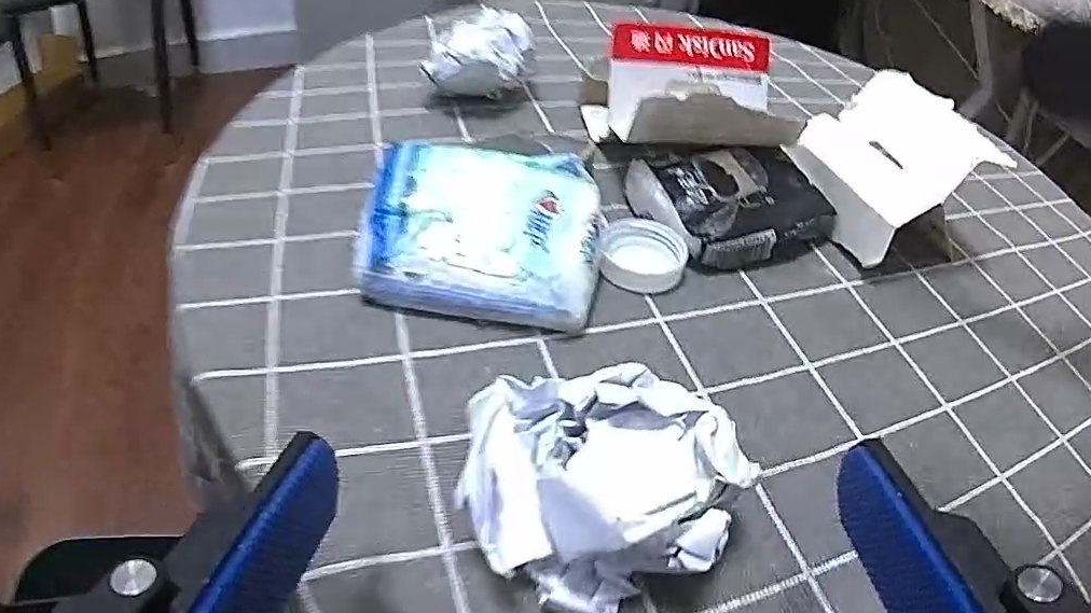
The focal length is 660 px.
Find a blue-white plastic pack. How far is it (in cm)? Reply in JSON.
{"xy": [481, 234], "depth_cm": 20.2}
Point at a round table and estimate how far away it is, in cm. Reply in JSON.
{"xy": [966, 406], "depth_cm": 19.6}
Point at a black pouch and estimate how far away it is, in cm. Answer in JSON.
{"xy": [741, 201], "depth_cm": 23.9}
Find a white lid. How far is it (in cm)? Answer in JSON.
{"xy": [645, 254], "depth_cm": 23.0}
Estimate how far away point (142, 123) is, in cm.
129.6
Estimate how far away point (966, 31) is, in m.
1.311
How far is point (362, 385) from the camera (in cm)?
17.8
